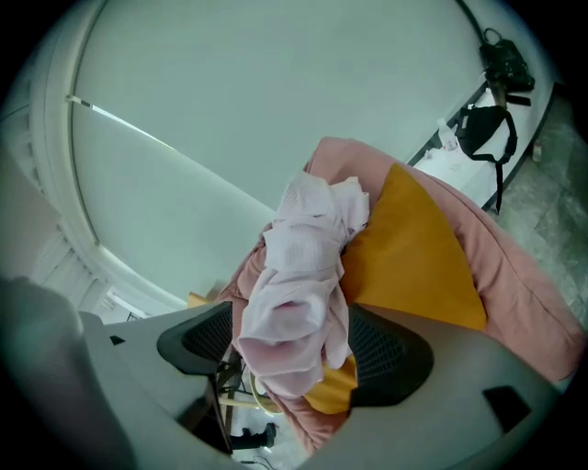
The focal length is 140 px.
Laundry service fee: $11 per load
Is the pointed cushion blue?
No, it's mustard yellow.
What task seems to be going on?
The gripper seems to be picking up or moving a crumpled piece of fabric from a couch.
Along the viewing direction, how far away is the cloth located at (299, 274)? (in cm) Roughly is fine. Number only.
14
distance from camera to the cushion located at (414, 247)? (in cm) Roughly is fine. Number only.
15
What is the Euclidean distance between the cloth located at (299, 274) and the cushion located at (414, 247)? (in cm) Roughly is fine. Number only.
16
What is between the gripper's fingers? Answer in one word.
Cloth
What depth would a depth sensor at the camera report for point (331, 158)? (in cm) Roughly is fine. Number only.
28
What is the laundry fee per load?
$11 per load
